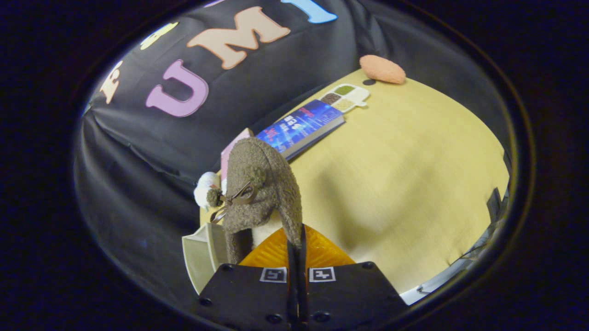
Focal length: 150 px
<question>What distance is there between the spot at pixel [177, 187] and the spot at pixel [198, 119] in centimetres? Roughly is fine. Digits only.</question>
<answer>48</answer>
<question>Let me check the distance from the spot at pixel [287, 86] to the spot at pixel [179, 177]. (in centimetres) Roughly is fine. Digits only.</question>
<answer>89</answer>
<question>depth of the spot at pixel [356, 115]
(in centimetres) Roughly is fine. Digits only.</question>
<answer>42</answer>
<question>At what distance from the camera does the spot at pixel [177, 187] appear in centimetres? Roughly is fine. Digits only.</question>
<answer>70</answer>
<question>Measure how far the spot at pixel [320, 225] and the spot at pixel [351, 238] are from each other. (in centimetres) Roughly is fine. Digits only.</question>
<answer>8</answer>
<question>farther from camera: the spot at pixel [351, 238] than the spot at pixel [198, 119]?</question>
<answer>No.</answer>
